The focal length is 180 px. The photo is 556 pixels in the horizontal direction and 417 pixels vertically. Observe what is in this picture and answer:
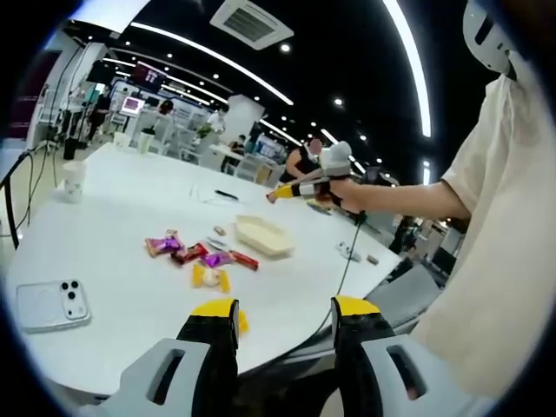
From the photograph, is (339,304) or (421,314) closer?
(339,304)

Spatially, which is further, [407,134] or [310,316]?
[407,134]

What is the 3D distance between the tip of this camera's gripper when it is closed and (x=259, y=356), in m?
0.185

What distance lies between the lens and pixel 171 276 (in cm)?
26.8

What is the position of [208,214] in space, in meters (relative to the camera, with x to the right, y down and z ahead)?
(-0.238, 0.006, 0.566)

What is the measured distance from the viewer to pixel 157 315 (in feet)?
0.607

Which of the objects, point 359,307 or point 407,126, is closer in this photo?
point 359,307

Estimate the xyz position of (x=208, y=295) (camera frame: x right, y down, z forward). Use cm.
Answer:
(-12.7, 14.5, 27.8)

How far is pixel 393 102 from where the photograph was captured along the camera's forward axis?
2.328m

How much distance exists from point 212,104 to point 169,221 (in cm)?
560.0

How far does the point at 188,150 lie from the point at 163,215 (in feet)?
7.552

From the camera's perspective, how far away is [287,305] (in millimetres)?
354

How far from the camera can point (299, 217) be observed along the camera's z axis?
3.652 feet

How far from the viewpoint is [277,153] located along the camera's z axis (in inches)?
199.01

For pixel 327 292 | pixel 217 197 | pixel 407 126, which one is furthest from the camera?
pixel 407 126

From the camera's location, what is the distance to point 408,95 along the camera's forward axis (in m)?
1.898

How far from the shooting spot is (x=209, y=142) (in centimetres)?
238.2

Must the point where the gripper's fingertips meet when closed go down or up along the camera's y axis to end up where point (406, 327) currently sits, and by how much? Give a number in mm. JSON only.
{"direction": "down", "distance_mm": 82}

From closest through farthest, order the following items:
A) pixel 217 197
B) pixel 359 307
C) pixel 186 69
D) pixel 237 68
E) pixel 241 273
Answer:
1. pixel 359 307
2. pixel 241 273
3. pixel 217 197
4. pixel 237 68
5. pixel 186 69

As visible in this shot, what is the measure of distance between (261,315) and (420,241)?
215.73 inches

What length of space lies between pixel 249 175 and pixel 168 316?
10.743 ft

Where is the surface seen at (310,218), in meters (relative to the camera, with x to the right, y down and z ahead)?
(0.195, 0.042, 1.227)

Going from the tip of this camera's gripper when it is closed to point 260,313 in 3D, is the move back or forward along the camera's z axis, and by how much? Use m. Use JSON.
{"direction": "forward", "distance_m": 0.175}

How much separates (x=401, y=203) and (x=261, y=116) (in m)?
5.369

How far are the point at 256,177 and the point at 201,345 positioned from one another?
3539 mm

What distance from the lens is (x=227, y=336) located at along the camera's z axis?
0.219ft

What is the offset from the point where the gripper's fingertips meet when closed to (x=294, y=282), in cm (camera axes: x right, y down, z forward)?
(3.7, 13.1, 32.5)
